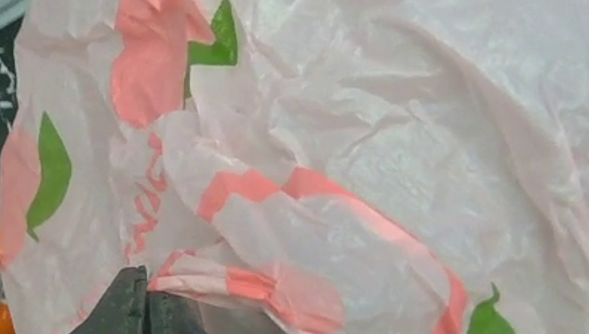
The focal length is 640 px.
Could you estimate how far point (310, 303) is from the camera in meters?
0.11

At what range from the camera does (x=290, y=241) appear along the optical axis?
0.402ft

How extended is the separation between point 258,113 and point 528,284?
6.2 cm

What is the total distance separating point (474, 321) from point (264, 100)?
0.199ft

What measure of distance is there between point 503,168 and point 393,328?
42 millimetres

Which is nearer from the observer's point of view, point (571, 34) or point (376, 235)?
point (376, 235)

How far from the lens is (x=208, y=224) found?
0.13 metres

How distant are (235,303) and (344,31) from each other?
0.07 meters

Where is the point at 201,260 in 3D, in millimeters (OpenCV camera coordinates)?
(-18, 18, 125)

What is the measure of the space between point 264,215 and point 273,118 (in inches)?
0.98

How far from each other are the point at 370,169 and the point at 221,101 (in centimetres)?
3.6

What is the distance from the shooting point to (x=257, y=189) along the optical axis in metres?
0.13

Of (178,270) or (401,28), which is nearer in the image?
(178,270)

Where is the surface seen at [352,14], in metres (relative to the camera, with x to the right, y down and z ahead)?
(0.012, -0.034, 0.151)

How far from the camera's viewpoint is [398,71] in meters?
0.14

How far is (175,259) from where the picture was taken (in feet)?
0.42

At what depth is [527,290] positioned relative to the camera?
0.418 ft

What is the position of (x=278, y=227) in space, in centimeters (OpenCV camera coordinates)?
(-0.3, 1.2, 12.4)

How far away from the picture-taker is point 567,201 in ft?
0.43

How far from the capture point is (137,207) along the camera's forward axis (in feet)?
0.48
